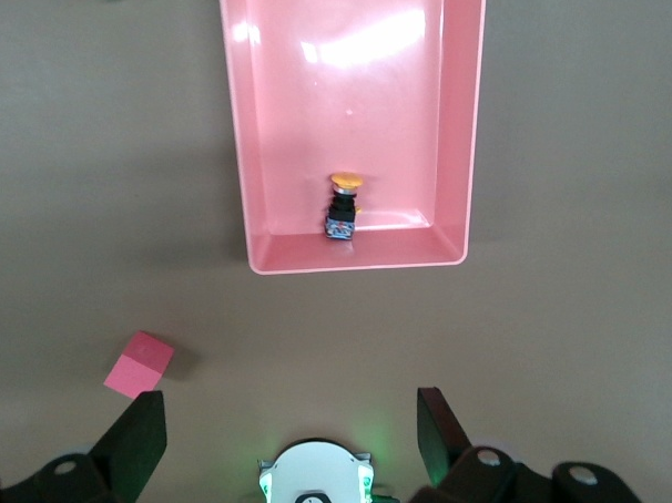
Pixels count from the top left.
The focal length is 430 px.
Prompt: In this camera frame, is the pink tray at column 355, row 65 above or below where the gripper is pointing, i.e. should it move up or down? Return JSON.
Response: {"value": "up"}

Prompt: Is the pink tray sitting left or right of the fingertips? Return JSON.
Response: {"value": "right"}

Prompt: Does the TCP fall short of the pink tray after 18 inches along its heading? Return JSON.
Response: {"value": false}

